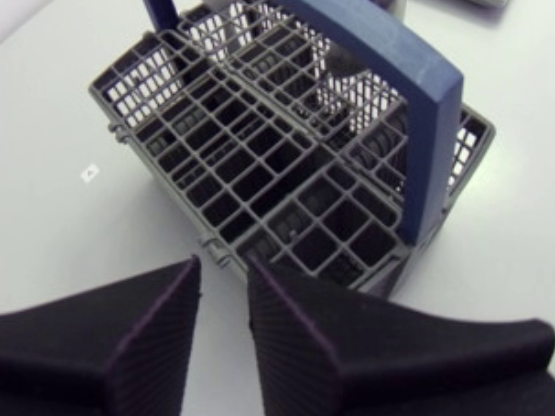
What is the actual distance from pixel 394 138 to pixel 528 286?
175 mm

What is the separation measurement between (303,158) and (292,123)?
2.2 cm

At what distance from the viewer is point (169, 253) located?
1.068 feet

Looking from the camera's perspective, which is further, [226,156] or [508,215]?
[508,215]

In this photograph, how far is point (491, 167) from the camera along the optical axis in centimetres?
31.8

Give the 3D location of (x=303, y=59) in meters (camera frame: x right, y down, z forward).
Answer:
(0.017, -0.090, 0.244)

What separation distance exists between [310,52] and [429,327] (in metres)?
0.220

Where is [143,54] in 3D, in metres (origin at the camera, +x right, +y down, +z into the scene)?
(-0.093, -0.108, 0.267)

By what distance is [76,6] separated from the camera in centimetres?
52.4

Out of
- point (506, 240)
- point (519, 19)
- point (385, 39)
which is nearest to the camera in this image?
point (385, 39)

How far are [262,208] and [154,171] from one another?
6.4 centimetres

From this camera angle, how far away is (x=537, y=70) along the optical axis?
353mm

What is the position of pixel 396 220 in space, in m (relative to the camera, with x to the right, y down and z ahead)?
(0.054, 0.007, 0.184)

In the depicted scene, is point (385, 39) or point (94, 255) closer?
point (385, 39)

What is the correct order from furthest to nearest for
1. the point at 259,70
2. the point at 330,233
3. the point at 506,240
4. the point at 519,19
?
the point at 519,19 → the point at 506,240 → the point at 259,70 → the point at 330,233

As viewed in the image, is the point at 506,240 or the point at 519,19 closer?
the point at 506,240

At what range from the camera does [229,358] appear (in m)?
0.283

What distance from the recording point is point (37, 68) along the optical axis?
0.468m

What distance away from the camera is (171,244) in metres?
0.329

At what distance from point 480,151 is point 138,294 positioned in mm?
183

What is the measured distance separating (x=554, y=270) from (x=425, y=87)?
255 mm

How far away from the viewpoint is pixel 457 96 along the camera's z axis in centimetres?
11.5

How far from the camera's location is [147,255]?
0.328 meters
